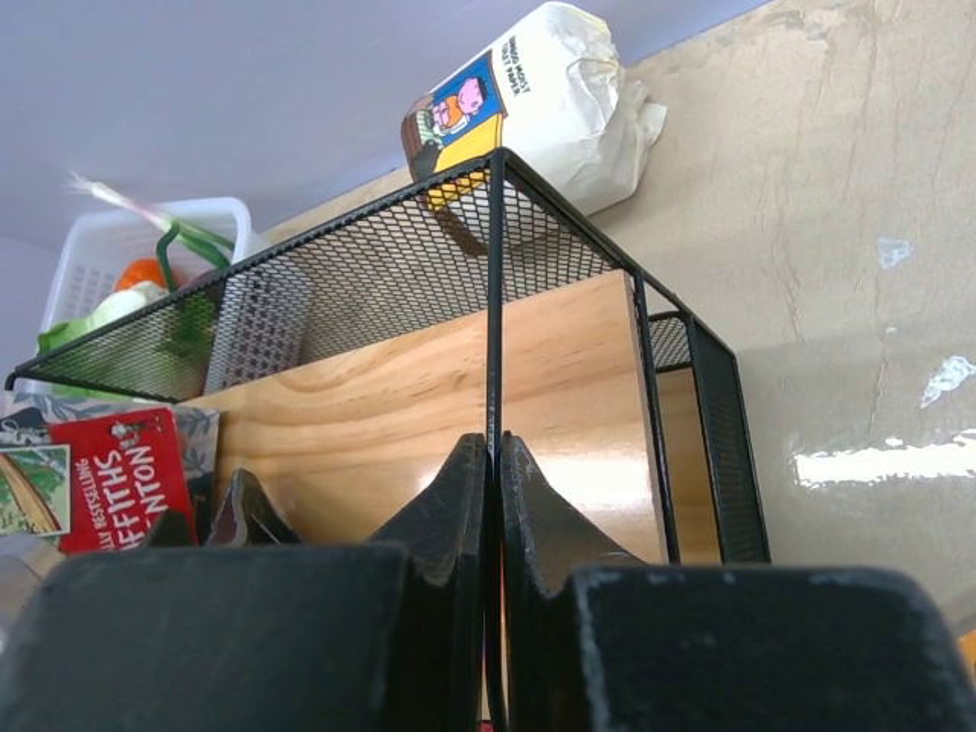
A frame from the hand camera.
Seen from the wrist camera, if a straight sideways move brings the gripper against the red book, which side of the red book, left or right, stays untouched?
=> left
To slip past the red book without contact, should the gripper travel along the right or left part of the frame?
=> right
